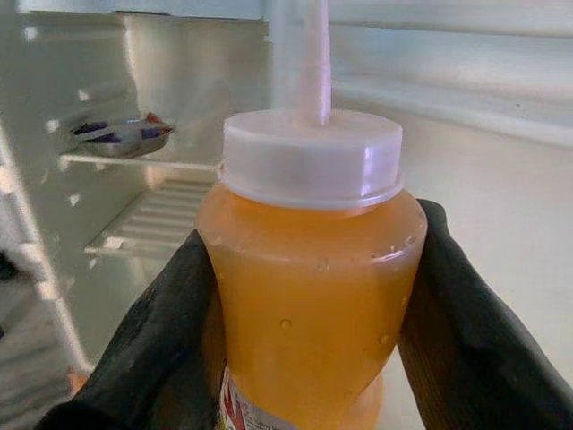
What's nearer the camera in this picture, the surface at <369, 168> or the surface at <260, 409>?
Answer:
The surface at <369, 168>
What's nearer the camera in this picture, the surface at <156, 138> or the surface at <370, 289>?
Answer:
The surface at <370, 289>
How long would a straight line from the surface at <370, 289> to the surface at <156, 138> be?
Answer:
56.9 centimeters
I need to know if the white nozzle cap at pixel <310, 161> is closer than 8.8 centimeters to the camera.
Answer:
Yes
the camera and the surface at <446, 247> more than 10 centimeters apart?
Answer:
No
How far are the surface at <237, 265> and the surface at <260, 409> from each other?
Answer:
4.0 centimeters
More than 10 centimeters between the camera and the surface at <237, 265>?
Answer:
No
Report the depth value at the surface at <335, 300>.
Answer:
6.2 centimeters
